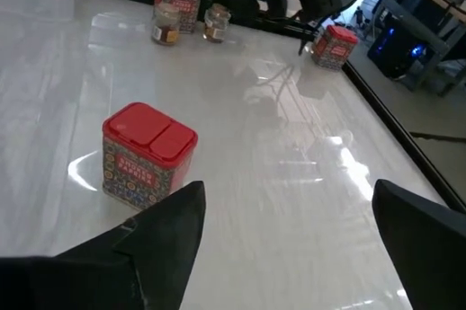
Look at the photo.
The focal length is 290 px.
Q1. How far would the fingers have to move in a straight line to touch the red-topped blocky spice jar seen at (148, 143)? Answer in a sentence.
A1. The straight-line distance between the gripper tips and the red-topped blocky spice jar seen at (148, 143) is 15 cm.

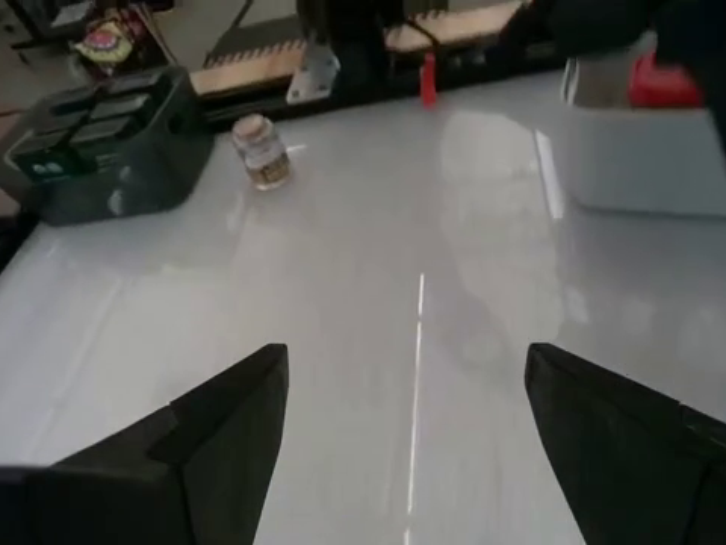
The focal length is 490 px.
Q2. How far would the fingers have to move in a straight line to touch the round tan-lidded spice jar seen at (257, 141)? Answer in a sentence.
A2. The straight-line distance between the gripper tips and the round tan-lidded spice jar seen at (257, 141) is 36 cm.

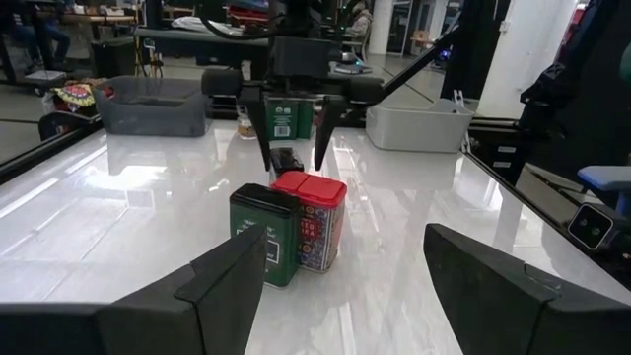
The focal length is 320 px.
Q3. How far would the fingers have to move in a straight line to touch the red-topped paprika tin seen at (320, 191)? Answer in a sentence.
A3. The straight-line distance between the gripper tips and the red-topped paprika tin seen at (320, 191) is 18 cm.

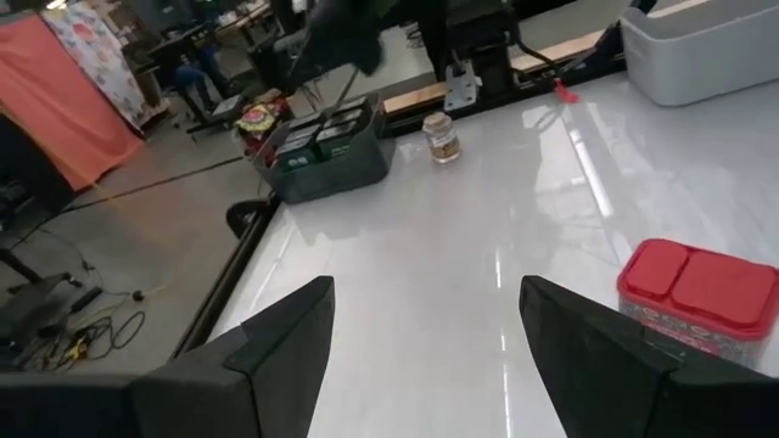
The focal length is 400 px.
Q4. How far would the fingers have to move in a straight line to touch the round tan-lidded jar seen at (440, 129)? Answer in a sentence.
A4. The straight-line distance between the gripper tips and the round tan-lidded jar seen at (440, 129) is 44 cm.

